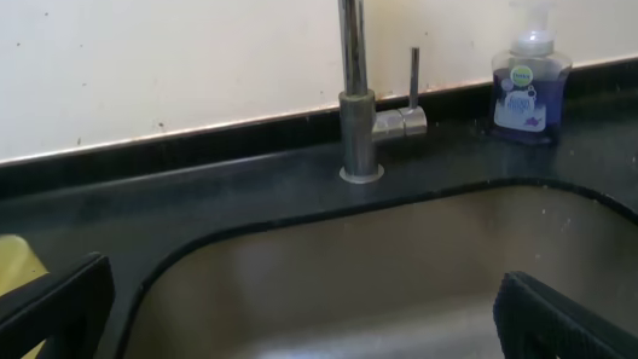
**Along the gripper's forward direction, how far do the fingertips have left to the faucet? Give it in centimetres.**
30.7

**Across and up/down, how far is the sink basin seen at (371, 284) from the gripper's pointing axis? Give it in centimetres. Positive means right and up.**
(+7.2, -27.7)

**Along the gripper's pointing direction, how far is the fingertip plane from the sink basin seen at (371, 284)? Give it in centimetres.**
24.7

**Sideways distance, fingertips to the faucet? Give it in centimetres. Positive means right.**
+6.3

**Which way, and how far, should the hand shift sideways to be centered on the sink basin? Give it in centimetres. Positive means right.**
+7.2

